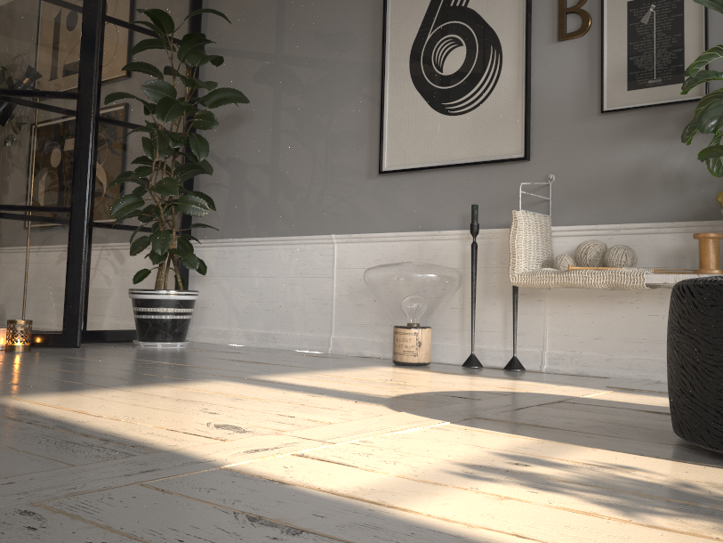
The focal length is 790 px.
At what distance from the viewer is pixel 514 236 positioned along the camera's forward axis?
121 inches

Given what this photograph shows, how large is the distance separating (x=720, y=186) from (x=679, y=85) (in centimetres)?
42

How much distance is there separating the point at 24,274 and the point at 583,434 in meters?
2.92

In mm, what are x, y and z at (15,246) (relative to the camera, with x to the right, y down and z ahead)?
(-1628, -122, 3754)

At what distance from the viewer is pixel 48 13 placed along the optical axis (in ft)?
12.5

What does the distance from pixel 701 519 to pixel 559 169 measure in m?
2.35

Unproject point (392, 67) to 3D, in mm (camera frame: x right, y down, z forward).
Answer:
(153, -1004, 3818)

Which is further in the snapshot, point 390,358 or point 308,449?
point 390,358

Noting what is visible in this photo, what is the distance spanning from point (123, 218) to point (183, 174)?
0.48 meters

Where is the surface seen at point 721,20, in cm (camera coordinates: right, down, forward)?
(135, -93, 285)

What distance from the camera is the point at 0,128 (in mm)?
3762

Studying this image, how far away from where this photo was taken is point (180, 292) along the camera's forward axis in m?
4.05

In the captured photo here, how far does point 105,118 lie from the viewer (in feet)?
14.2

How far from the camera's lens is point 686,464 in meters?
1.42

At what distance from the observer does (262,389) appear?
2399 mm

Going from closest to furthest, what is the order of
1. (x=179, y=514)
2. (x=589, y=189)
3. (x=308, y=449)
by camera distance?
(x=179, y=514)
(x=308, y=449)
(x=589, y=189)

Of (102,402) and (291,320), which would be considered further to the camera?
(291,320)

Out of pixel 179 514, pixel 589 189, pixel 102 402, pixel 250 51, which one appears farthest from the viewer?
pixel 250 51

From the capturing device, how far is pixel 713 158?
8.96ft

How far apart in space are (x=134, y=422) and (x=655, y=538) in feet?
3.77

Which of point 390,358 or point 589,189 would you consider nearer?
point 589,189

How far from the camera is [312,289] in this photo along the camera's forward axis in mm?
4124

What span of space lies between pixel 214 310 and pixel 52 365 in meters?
1.66
